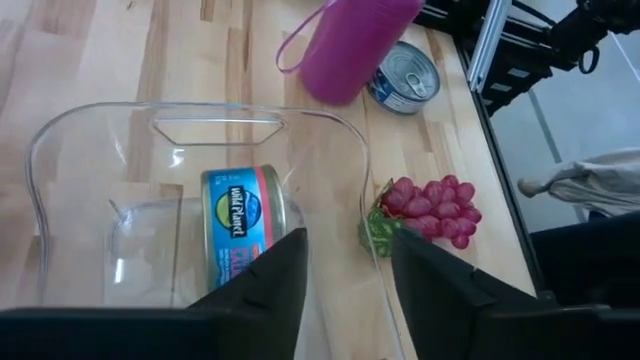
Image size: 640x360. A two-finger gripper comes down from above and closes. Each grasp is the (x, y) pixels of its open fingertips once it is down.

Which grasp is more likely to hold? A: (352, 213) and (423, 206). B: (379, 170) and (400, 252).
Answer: B

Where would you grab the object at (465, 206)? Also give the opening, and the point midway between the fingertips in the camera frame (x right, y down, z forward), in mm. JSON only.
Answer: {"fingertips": [[396, 178], [421, 256]], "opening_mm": 78, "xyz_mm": [82, 31, 308]}

